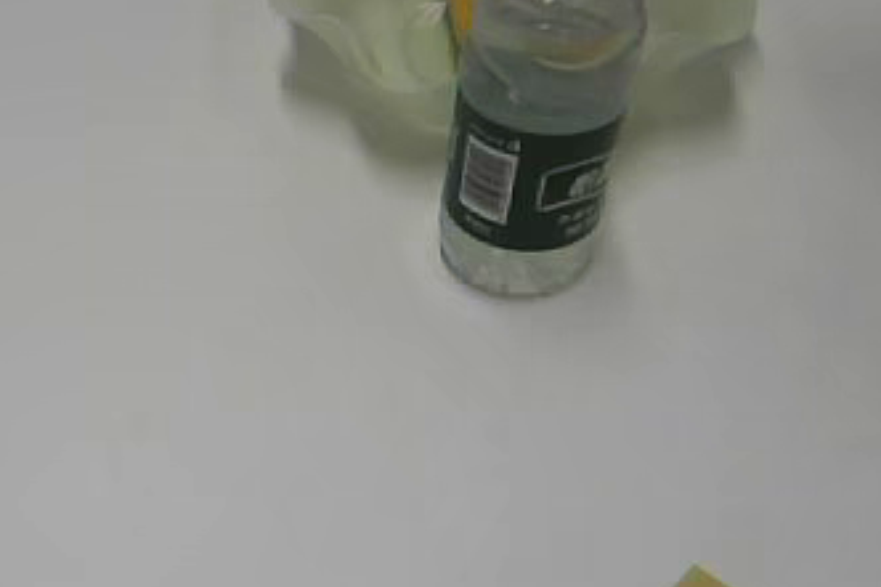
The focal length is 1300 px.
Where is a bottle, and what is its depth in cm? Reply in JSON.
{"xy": [553, 43], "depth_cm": 41.1}
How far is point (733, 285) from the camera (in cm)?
49.0
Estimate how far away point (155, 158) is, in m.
0.547
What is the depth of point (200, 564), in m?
0.409
